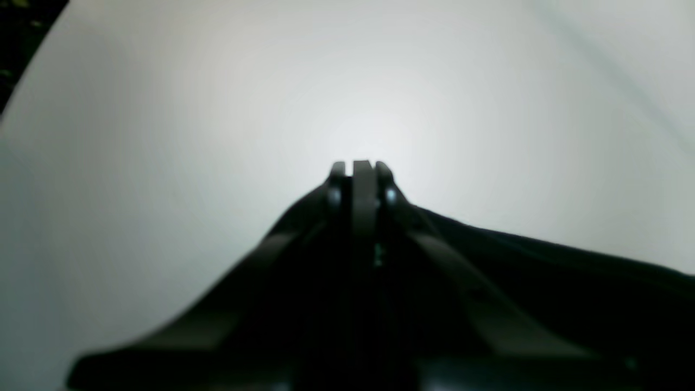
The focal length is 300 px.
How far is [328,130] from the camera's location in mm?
198

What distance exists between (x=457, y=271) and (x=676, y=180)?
0.742 ft

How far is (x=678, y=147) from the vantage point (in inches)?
7.79

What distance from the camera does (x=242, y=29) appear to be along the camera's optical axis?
0.720ft

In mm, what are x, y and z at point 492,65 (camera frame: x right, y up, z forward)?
(101, 97, 214)

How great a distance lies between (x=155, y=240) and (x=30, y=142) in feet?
0.388

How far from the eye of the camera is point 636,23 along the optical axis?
0.227 m

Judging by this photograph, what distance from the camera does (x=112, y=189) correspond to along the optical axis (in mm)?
186

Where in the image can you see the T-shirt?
[569, 282]

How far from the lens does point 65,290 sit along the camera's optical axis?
0.170 metres

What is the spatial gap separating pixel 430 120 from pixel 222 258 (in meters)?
0.159

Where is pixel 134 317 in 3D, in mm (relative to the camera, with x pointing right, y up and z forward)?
(-124, -68, 166)

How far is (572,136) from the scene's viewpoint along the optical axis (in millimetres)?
199

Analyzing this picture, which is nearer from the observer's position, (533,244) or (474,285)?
(474,285)

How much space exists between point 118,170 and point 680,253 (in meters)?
0.358

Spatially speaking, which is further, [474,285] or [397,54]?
[397,54]

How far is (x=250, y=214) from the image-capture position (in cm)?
18.2
